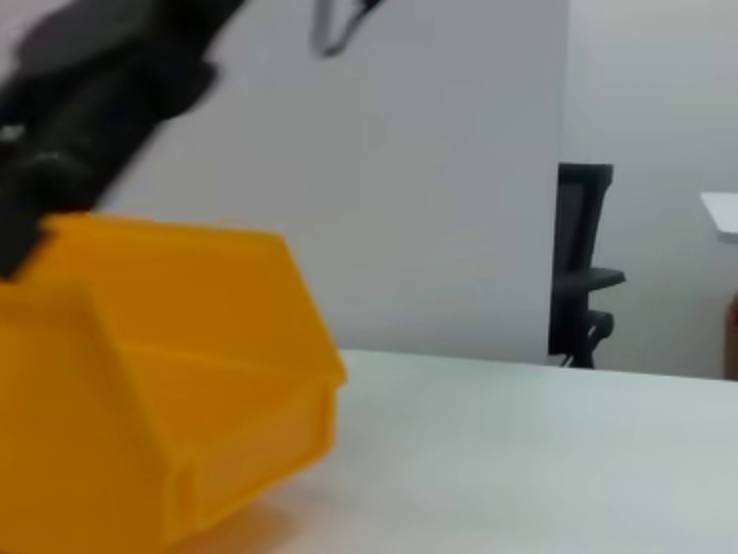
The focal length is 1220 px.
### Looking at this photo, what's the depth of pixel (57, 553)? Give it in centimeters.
46.0 centimeters

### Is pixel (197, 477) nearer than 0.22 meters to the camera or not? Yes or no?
no

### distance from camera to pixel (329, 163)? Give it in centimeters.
84.7 centimeters

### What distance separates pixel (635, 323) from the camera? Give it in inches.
115.7 inches

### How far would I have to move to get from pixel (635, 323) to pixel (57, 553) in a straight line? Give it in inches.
102.0 inches

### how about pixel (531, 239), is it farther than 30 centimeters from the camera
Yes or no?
yes

